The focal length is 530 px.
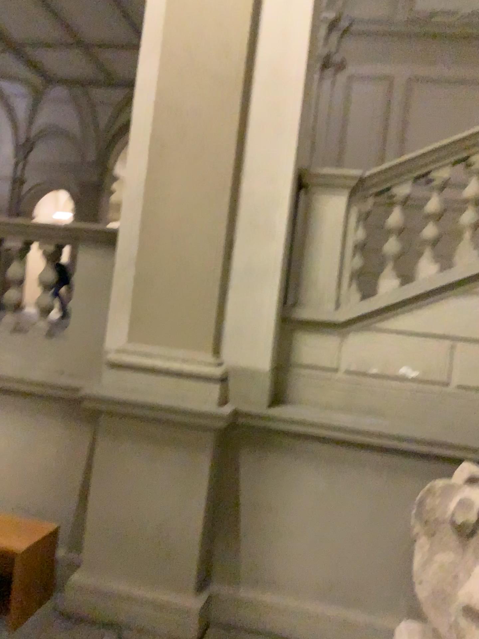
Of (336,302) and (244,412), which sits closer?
(244,412)

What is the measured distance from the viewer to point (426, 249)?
338 cm

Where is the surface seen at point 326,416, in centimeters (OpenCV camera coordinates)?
(53, 63, 322)

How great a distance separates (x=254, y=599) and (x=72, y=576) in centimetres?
107

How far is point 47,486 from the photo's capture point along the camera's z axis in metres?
3.42

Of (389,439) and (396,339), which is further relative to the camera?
(396,339)

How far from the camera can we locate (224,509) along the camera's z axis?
3234 mm

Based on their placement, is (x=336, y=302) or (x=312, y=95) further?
(x=336, y=302)

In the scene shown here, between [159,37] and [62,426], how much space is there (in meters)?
2.53

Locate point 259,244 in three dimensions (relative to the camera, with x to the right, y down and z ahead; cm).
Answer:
(13, -41, 323)

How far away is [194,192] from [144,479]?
1711 mm

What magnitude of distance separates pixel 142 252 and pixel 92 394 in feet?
2.93

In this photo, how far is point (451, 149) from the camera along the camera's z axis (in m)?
3.39

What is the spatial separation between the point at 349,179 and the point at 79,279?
194 cm

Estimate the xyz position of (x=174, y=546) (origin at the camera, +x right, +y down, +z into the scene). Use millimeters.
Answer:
(-363, 1329, 3021)

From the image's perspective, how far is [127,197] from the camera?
339 centimetres

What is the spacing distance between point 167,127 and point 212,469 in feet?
6.91

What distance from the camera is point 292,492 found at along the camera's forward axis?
3.16m

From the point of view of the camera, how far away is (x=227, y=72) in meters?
3.15

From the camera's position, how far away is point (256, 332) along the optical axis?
10.5 feet

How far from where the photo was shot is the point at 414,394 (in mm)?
3332
